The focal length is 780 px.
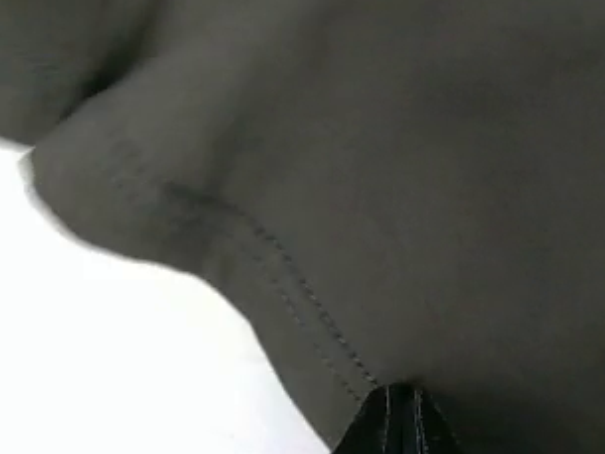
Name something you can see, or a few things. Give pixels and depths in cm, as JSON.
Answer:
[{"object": "dark cloth", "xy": [592, 129], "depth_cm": 11.7}]

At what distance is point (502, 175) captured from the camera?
12.4 centimetres

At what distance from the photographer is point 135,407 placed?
174 mm

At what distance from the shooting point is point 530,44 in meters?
0.115

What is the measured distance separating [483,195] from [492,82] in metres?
0.018

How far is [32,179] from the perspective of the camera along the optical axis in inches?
5.70

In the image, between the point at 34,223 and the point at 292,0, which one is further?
the point at 34,223

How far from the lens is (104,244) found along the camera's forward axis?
0.147m

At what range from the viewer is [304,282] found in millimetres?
141

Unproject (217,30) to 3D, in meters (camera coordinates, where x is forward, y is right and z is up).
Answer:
(0.129, -0.013, 0.031)

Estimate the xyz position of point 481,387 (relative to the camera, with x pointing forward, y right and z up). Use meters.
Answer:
(0.136, 0.032, -0.029)

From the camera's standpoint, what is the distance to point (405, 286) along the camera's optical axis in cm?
13.5

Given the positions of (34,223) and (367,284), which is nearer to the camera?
(367,284)

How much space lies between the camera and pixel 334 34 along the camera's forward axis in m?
0.124

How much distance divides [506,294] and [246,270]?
4.7cm

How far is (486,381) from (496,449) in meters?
0.013

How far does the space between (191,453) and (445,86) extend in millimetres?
100
